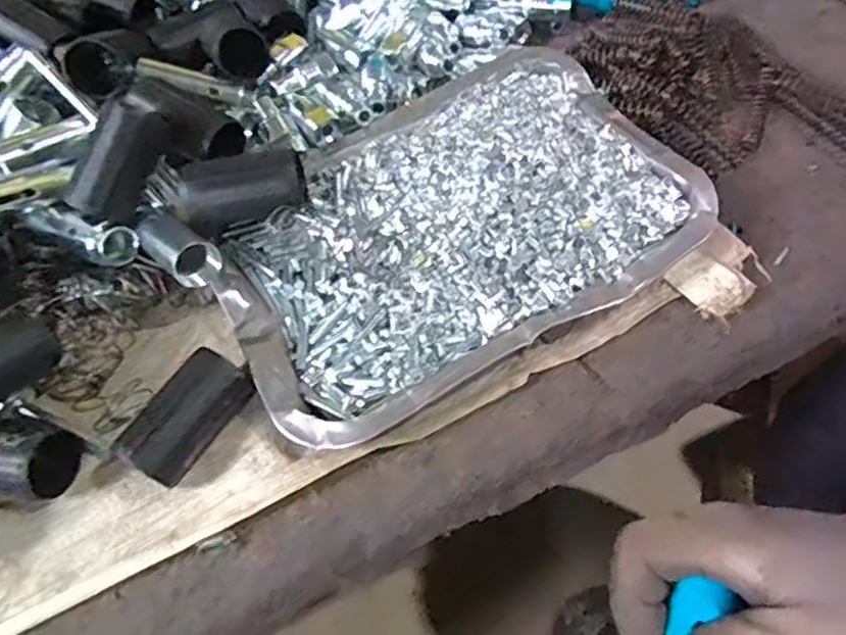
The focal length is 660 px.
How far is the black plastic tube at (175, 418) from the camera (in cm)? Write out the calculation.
Endpoints: (232, 362), (138, 470)
Physical span ≈ 6.8 cm
Span in pixels = √((232 - 138)² + (470 - 362)²) = 143 px
Distance = focal length × physical span / span in pixels = 660 × 6.8 / 143 = 31.4 cm
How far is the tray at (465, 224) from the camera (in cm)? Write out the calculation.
Endpoints: (264, 405), (698, 168)
Physical span ≈ 27.5 cm
Span in pixels = √((698 - 264)² + (405 - 168)²) = 494 px
Distance = focal length × physical span / span in pixels = 660 × 27.5 / 494 = 36.7 cm
